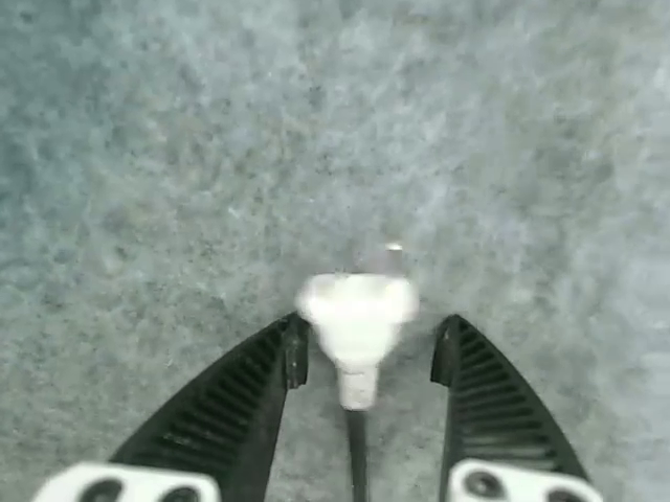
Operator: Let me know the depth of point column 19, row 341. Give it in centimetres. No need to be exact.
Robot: Approximately 12 cm.
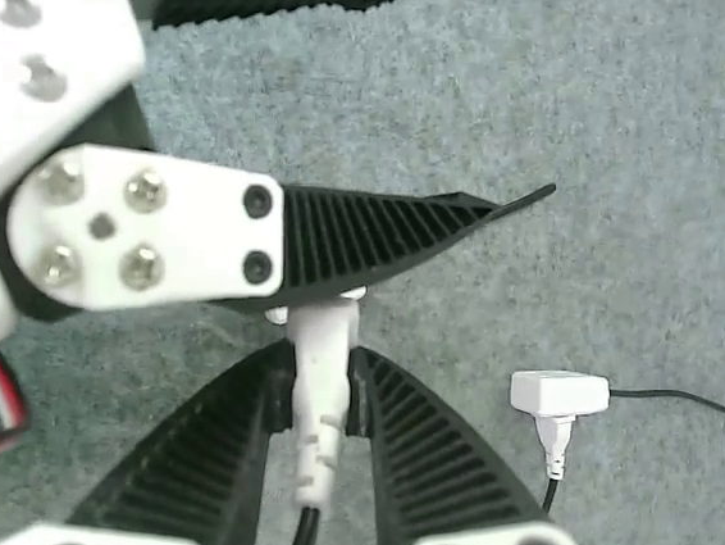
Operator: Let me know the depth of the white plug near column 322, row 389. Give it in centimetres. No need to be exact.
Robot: Approximately 12 cm.
